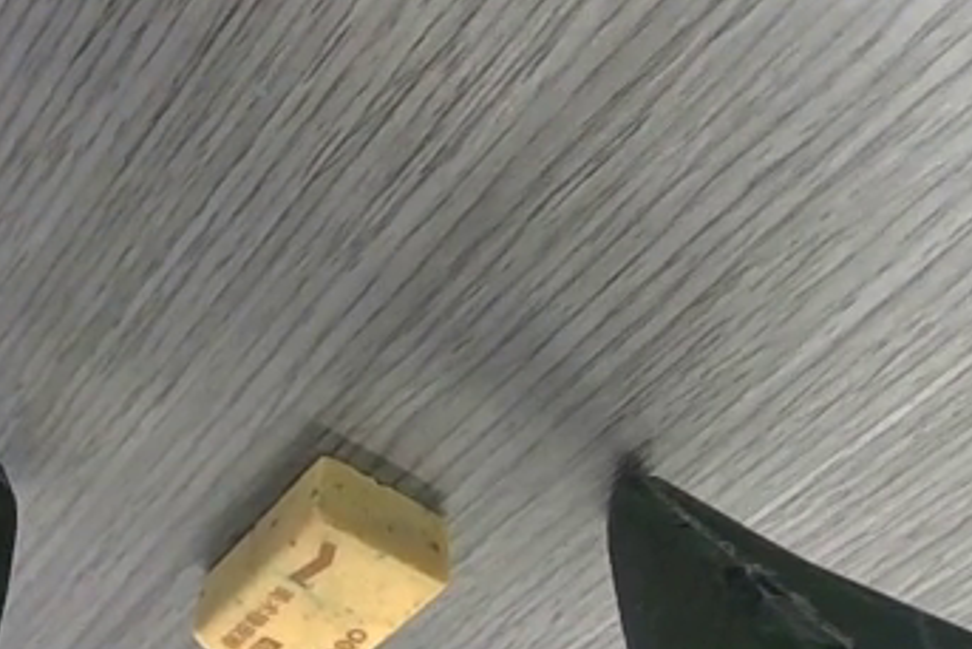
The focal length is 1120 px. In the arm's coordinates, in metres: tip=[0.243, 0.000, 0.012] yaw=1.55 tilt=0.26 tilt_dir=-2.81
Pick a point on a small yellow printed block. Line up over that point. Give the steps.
Small yellow printed block: at (341, 562)
Going straight down, the gripper lands at: (323, 491)
Gap right in the image ≈ 0.003 m
Gap up in the image ≈ -0.003 m
Image right, in the arm's axes = (cos(yaw), sin(yaw)) = (cos(1.55), sin(1.55)) = (0.021, 1.000)
Image up, in the arm's axes = (-sin(yaw), cos(yaw)) = (-1.000, 0.021)
Move = gap right · image right + gap up · image up = 0.003 · (0.021, 1.000) + (-0.003) · (-1.000, 0.021) = (0.003, 0.003) m
New position = tip + move = (0.243, 0.000) + (0.003, 0.003) = (0.246, 0.003) m
Length of the move = √(0.003² + 0.003²) = 0.004 m
Lined up before the move (within 0.02 m)? 0.004 < 0.02, so yes
